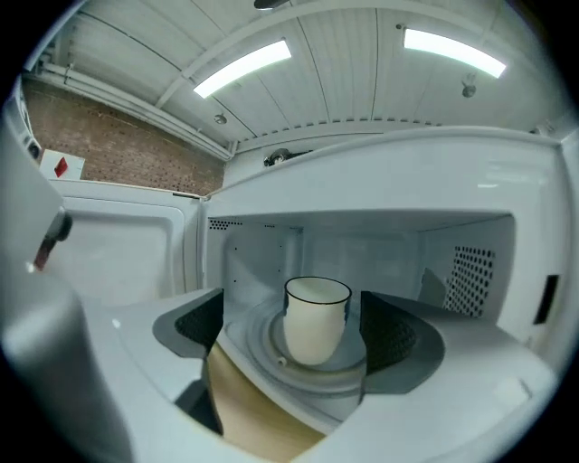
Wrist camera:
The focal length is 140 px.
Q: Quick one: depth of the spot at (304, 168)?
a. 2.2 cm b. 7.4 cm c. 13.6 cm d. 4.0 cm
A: b
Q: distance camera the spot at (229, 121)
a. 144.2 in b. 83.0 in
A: b
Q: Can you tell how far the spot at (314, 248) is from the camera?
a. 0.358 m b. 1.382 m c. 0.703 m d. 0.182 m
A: a
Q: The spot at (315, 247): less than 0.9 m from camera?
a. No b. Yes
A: b
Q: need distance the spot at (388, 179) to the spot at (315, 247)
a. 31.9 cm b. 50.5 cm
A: a
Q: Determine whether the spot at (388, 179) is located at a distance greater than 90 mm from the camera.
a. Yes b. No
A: b
